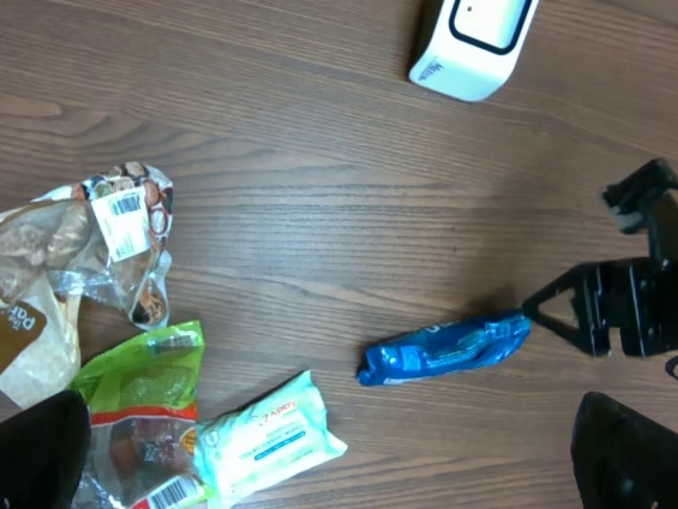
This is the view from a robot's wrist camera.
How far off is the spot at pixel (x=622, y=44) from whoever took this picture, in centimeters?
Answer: About 56.0 centimeters from the camera.
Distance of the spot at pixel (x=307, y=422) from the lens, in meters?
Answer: 0.414 meters from the camera.
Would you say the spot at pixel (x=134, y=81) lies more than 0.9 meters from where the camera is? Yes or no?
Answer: No
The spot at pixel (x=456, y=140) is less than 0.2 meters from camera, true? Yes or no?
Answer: No
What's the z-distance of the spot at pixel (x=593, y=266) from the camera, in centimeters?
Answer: Maybe 32.7 centimeters.
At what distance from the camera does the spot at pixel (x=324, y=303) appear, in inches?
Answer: About 17.6 inches.
